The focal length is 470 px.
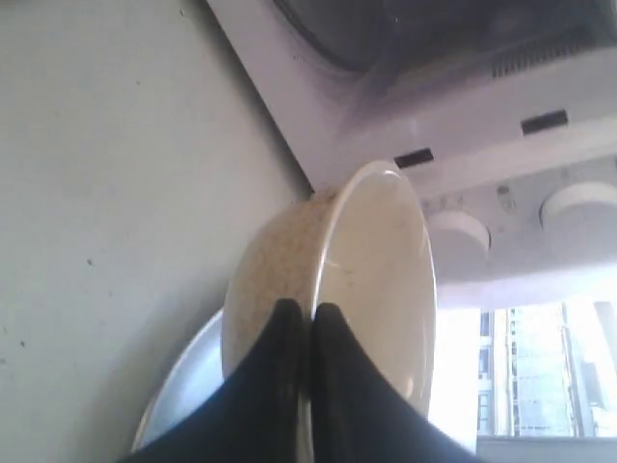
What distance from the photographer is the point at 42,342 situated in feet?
0.630

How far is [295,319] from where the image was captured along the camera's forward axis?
104 mm

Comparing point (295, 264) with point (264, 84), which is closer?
point (295, 264)

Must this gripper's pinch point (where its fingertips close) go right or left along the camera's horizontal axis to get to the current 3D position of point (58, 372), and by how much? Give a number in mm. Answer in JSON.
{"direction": "left", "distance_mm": 100}

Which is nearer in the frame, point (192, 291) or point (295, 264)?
point (295, 264)

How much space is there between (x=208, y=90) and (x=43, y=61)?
110 mm

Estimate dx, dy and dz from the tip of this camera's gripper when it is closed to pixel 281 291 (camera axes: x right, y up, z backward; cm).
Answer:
(-0.6, 1.1, -0.4)

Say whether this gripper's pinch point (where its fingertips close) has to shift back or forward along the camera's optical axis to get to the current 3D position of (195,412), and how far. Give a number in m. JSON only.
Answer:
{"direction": "back", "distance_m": 0.049}

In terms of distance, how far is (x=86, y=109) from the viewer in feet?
0.777

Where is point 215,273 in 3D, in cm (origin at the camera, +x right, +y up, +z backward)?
(-5.4, -3.7, -28.0)

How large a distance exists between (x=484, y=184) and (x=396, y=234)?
103 millimetres

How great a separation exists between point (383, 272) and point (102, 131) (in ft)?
0.512

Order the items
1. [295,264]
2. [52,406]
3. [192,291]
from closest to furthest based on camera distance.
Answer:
[295,264] < [52,406] < [192,291]

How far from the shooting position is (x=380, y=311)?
0.199m

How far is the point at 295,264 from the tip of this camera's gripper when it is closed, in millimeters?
19

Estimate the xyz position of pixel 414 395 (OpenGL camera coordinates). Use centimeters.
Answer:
(4.2, -7.3, -18.8)

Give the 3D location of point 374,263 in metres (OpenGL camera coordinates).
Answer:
(0.028, -0.022, -0.198)

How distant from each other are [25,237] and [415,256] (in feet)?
0.529

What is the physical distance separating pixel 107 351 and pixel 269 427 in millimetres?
172

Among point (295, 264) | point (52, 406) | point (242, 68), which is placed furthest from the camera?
point (242, 68)

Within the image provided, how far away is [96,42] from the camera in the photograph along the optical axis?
0.252 meters

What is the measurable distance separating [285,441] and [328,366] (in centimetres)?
2.3

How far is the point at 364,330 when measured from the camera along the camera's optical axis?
7.70 inches

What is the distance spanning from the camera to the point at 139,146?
25.8cm

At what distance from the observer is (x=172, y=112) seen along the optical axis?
0.933ft

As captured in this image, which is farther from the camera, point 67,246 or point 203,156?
point 203,156

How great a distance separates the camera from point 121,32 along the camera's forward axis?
0.878 feet
